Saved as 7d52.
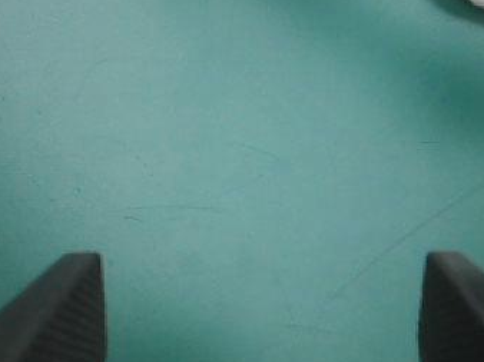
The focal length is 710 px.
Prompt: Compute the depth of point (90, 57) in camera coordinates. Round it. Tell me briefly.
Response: 40 cm, roughly.

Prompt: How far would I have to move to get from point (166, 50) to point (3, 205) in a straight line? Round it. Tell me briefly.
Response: Approximately 12 cm.

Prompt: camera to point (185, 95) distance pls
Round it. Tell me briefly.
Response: 40 cm from the camera.

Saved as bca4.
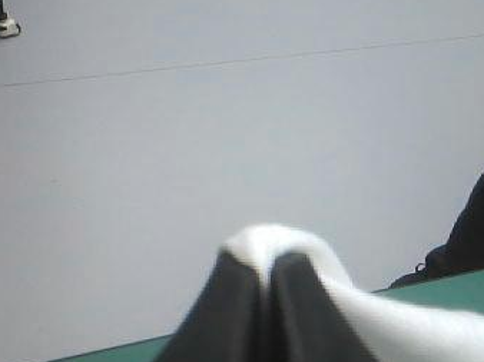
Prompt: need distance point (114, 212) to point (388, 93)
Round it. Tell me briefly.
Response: Estimated: 104 cm.

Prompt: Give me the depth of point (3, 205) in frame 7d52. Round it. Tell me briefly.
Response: Close to 38 cm.

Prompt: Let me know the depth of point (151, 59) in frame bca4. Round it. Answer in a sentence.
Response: Its depth is about 251 cm.

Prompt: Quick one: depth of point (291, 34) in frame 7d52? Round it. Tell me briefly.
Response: Roughly 41 cm.

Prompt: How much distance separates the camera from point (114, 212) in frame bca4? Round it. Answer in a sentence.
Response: Point (114, 212) in frame bca4 sits about 194 cm away.

